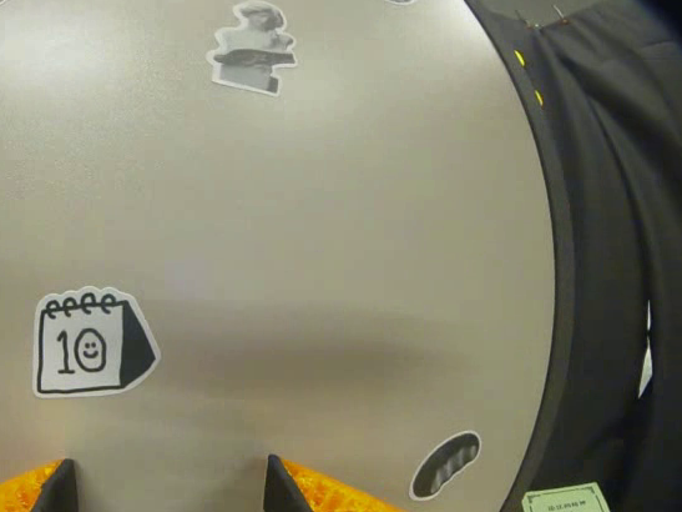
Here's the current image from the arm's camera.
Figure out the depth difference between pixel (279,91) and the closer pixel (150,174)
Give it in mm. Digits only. 24
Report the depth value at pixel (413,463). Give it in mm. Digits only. 179
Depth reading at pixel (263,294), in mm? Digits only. 145
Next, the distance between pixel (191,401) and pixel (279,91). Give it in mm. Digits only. 143
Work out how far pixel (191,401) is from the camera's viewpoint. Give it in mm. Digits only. 132
